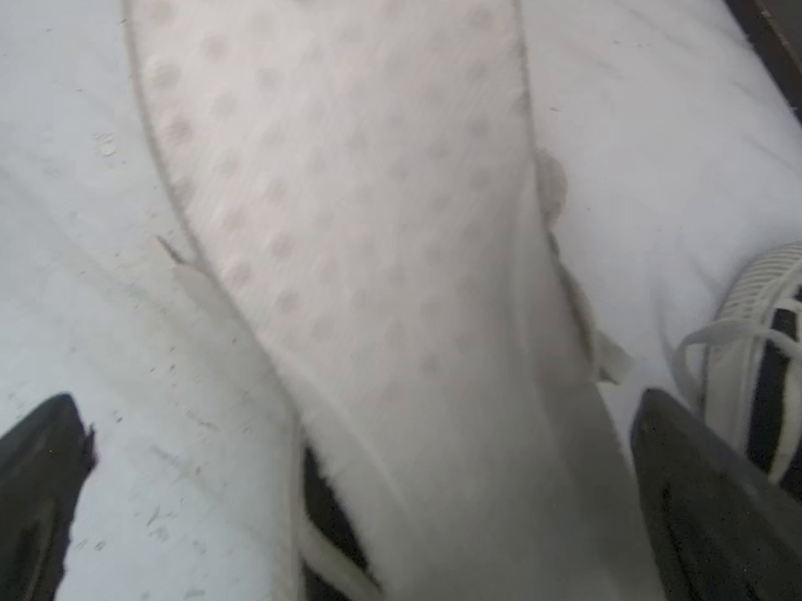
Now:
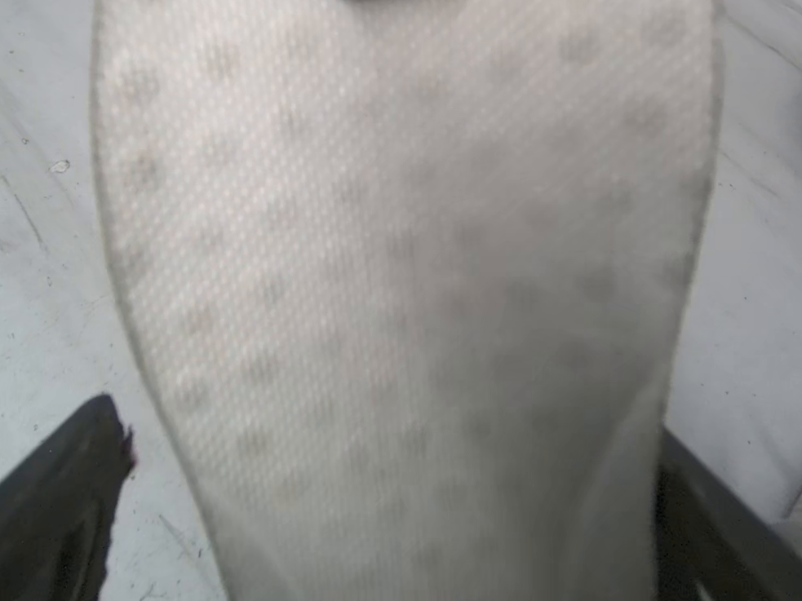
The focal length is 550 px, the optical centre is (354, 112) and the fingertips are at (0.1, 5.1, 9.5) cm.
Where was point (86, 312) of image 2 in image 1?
[41, 277]
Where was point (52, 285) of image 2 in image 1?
out of view
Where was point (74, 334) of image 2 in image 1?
[33, 301]
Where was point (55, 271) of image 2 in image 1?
out of view
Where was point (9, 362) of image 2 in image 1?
out of view
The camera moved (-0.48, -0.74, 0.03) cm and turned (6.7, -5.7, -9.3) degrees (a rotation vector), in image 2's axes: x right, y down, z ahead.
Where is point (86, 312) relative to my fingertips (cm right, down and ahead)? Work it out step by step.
Same point in image 1: (41, 277)
Lens distortion: small, but non-square pixels can throw off triangulation
Depth by eye ≈ 21.9 cm
Right of the camera ≈ -10.6 cm
Down from the camera ≈ 7.5 cm
Offset = (right, down, depth) - fingertips = (-10.6, 7.5, 21.9) - (0.1, 5.1, 9.5) = (-10.7, 2.4, 12.4) cm
Is that point where the fingertips would close? no
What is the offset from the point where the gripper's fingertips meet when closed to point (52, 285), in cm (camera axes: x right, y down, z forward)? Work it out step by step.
Same point in image 1: out of view, so can't triangulate
Depth by eye ≈ 22.1 cm
Right of the camera ≈ -12.1 cm
Down from the camera ≈ 6.5 cm
Offset = (right, down, depth) - fingertips = (-12.1, 6.5, 22.1) - (0.1, 5.1, 9.5) = (-12.2, 1.4, 12.6) cm
Is that point where the fingertips would close? no
